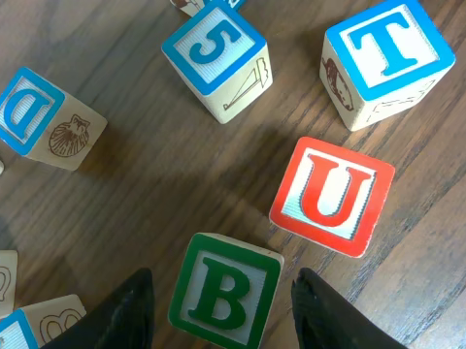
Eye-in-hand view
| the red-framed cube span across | 1 inch |
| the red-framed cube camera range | 4 inches |
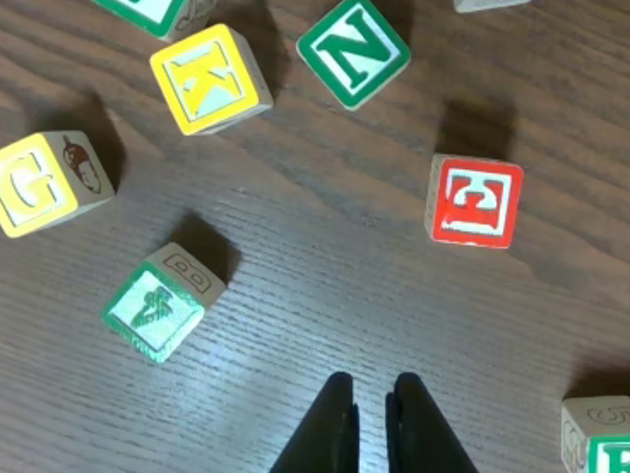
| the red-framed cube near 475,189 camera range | 8 inches |
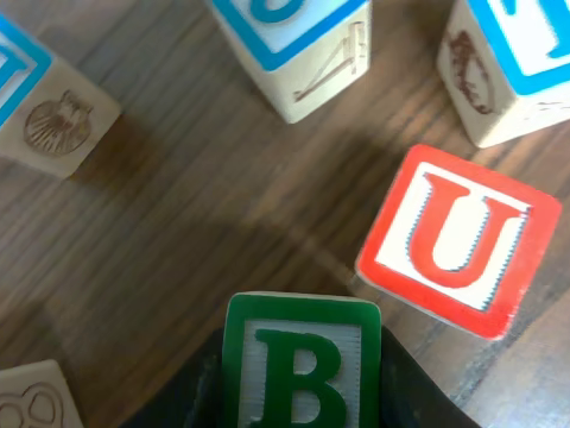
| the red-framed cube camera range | 3 inches |
